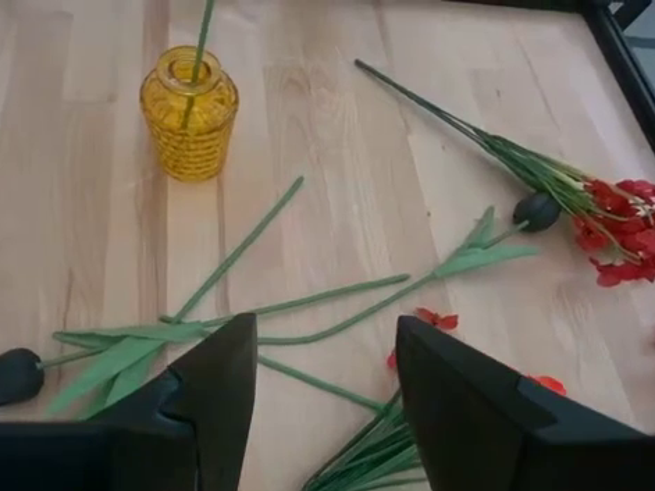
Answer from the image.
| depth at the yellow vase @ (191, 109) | 31.8 cm |
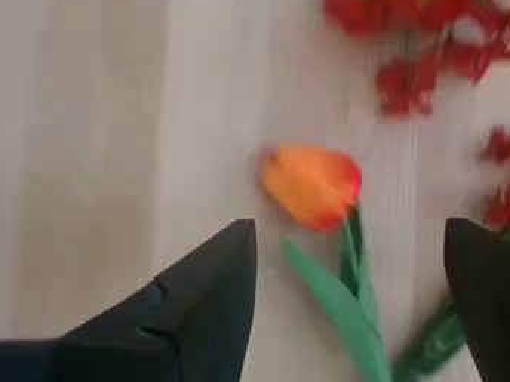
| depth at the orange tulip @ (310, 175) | 19.9 cm |
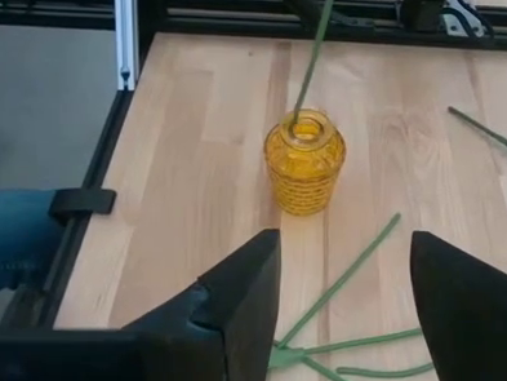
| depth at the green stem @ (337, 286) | 37.5 cm |
